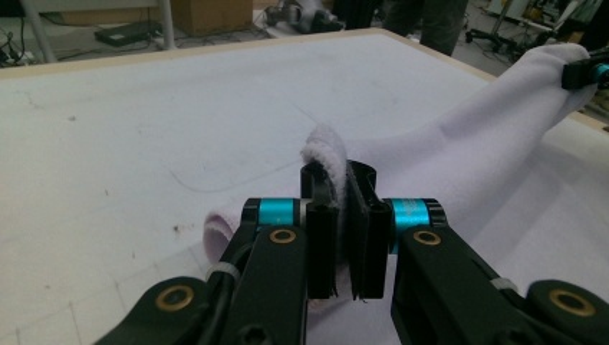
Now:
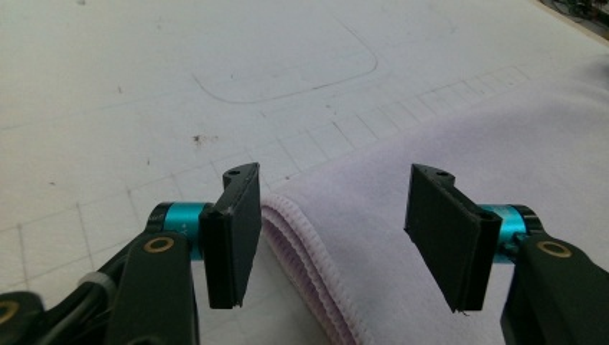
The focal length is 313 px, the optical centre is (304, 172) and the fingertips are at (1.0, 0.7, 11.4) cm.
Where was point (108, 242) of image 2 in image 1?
[98, 335]
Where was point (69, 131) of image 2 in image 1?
[63, 236]
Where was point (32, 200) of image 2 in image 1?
[29, 305]
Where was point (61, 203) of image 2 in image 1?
[55, 304]
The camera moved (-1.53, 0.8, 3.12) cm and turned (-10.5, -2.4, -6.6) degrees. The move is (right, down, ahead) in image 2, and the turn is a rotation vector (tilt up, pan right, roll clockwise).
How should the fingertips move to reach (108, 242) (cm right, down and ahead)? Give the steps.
Same point in image 1: (98, 335)
Lens distortion: small
With the camera's turn undone = (98, 335) rotated by (10.5, 2.4, 6.6) degrees = (116, 244)
Disparity in x = 116 - 108 = 8 px, too small to triangulate
Estimated depth: about 12.6 cm
Right of the camera = (x - centre x) * depth / focal length = (108 - 304) * 12.6 / 313 = -7.9 cm
Down from the camera = (y - centre y) * depth / focal length = (242 - 172) * 12.6 / 313 = 2.8 cm
Offset = (right, down, depth) - fingertips = (-7.9, 2.8, 12.6) - (1.0, 0.7, 11.4) = (-8.9, 2.1, 1.2) cm
Would closing now pinch that exact spot? no
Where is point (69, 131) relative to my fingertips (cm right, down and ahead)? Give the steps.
Same point in image 1: (63, 236)
Lens distortion: small
With the camera's turn undone = (63, 236) rotated by (10.5, 2.4, 6.6) degrees = (84, 151)
Disparity in y = 151 - 131 = 20 px
Pixels from centre = 151 - 172 = -21 px
Depth = (focal length * move down - pixels from centre * move ahead) / disparity = (313 * 0.8 - (-21) * 3.12) / 20 = (250.4 - (-65.52)) / 20 = 315.92 / 20 = 15.8 cm
Right of the camera = (x - centre x) * depth / focal length = (69 - 304) * 15.8 / 313 = -11.9 cm
Down from the camera = (y - centre y) * depth / focal length = (131 - 172) * 15.8 / 313 = -2.1 cm
Offset = (right, down, depth) - fingertips = (-11.9, -2.1, 15.8) - (1.0, 0.7, 11.4) = (-12.9, -2.8, 4.4) cm
Would closing now pinch that exact spot? no
